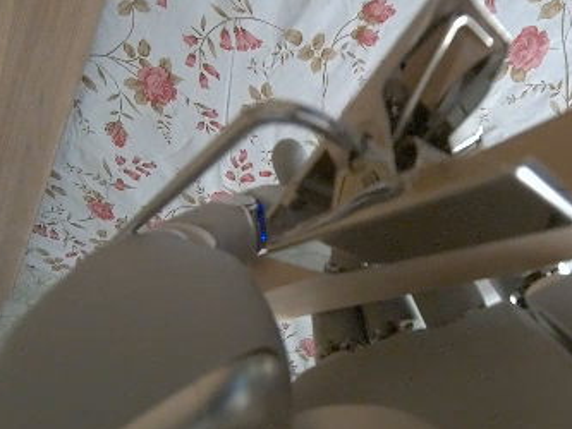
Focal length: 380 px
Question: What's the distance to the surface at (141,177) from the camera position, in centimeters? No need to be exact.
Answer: It's roughly 74cm from the lens.

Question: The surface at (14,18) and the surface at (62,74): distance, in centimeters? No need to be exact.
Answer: They're about 16cm apart.

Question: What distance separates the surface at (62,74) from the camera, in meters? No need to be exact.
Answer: It's roughly 0.56m from the lens.

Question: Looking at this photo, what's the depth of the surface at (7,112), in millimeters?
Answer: Depth: 497mm.

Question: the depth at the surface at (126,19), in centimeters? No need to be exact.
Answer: It's about 57cm away.

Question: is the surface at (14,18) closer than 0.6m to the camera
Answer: Yes.

